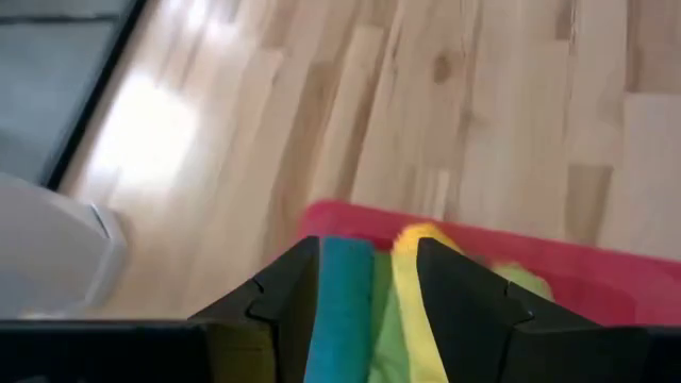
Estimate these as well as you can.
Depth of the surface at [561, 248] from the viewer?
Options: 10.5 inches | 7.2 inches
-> 10.5 inches
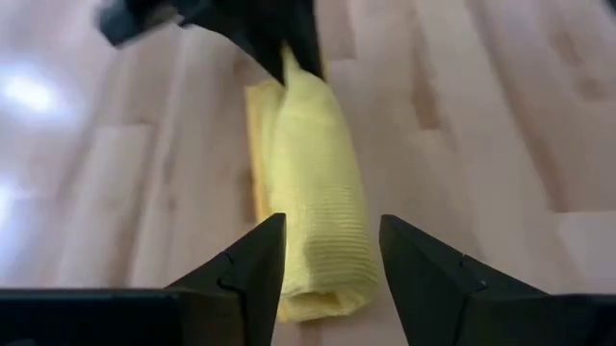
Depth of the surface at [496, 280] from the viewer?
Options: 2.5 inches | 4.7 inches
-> 2.5 inches
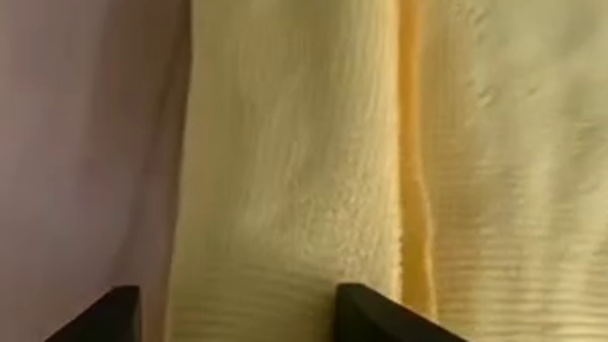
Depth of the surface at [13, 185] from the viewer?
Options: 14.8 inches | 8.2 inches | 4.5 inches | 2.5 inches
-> 4.5 inches
